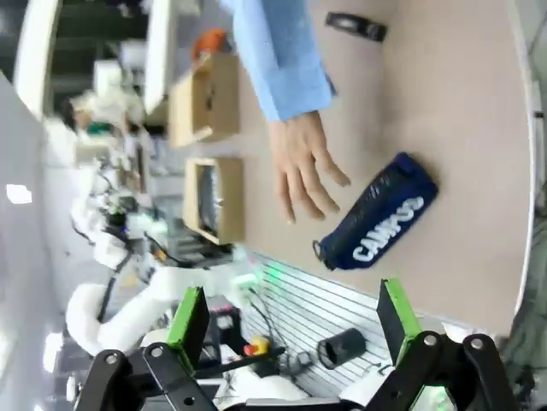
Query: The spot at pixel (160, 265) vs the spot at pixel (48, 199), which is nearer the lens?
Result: the spot at pixel (160, 265)
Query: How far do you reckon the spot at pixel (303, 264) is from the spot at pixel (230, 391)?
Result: about 0.92 metres
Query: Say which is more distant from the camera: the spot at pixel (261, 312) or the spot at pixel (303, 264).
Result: the spot at pixel (261, 312)
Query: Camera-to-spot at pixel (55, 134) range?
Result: about 5.02 metres
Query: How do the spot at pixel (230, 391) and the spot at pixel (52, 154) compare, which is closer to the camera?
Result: the spot at pixel (230, 391)
